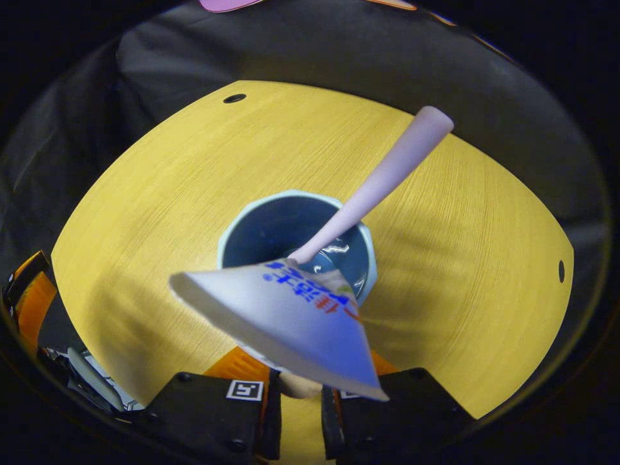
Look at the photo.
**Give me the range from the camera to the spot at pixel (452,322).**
Estimated at 0.158 meters.

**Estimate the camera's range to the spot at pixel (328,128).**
The camera is 0.281 meters from the spot at pixel (328,128).

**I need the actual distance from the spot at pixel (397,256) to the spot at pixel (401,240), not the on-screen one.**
Roughly 0.019 meters.

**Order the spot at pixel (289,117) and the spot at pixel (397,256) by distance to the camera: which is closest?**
Closer: the spot at pixel (397,256)

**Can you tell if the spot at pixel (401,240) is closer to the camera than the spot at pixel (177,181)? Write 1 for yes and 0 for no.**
1

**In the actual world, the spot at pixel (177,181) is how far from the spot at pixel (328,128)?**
Just about 0.241 meters.

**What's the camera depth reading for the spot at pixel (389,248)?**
Somewhere near 0.194 meters.

